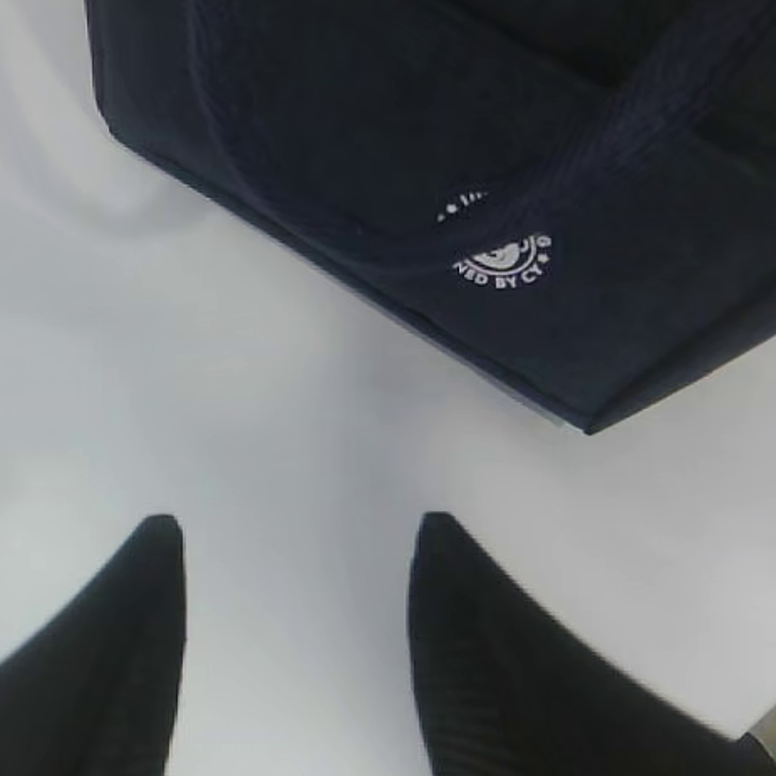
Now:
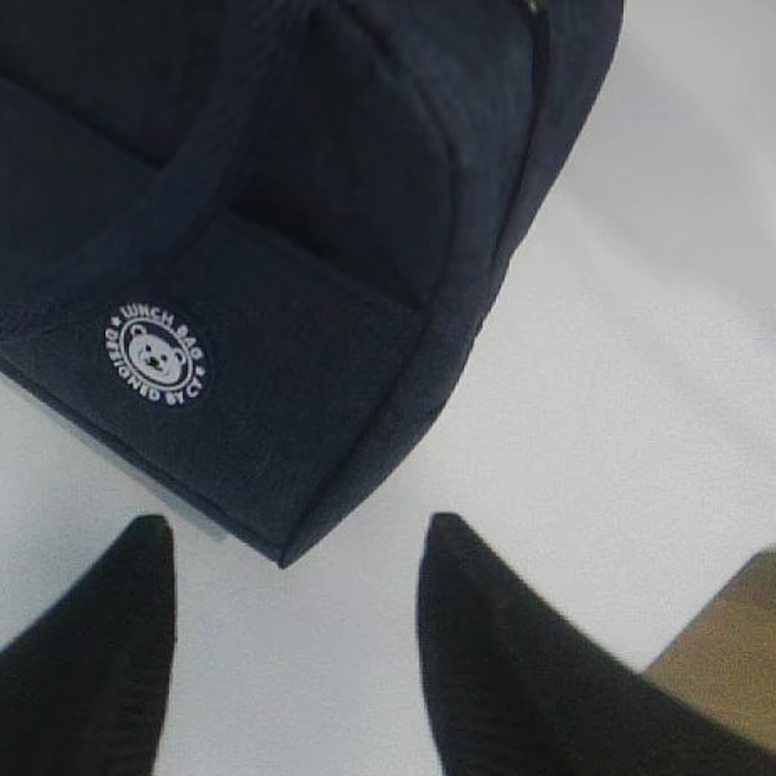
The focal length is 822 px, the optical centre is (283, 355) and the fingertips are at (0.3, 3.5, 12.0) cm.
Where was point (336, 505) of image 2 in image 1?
[661, 384]
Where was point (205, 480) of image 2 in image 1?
[521, 356]
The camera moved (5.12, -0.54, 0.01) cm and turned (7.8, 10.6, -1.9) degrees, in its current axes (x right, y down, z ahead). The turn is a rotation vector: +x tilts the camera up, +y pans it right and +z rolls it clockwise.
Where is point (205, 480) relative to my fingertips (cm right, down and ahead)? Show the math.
Same point in image 1: (521, 356)
Lens distortion: small
Without the rotation = (521, 356) rotated by (-7.8, -10.6, 1.9) degrees = (362, 472)
Parallax in x = 362 - 205 = 157 px
Pixels from centre = 362 - 283 = 79 px
Depth = (focal length * move right - pixels from centre * move ahead) / parallax = (822 * 5.12 - 79 * 0.01) / 157 = (4208.64 - 0.79) / 157 = 4207.85 / 157 = 26.8 cm
Right of the camera = (x - centre x) * depth / focal length = (205 - 283) * 26.8 / 822 = -2.5 cm
Down from the camera = (y - centre y) * depth / focal length = (480 - 355) * 26.8 / 822 = 4.1 cm
From the fingertips = (right, down, depth) - fingertips = (-2.5, 4.1, 26.8) - (0.3, 3.5, 12.0) = (-2.8, 0.6, 14.8) cm
Between the fingers? no
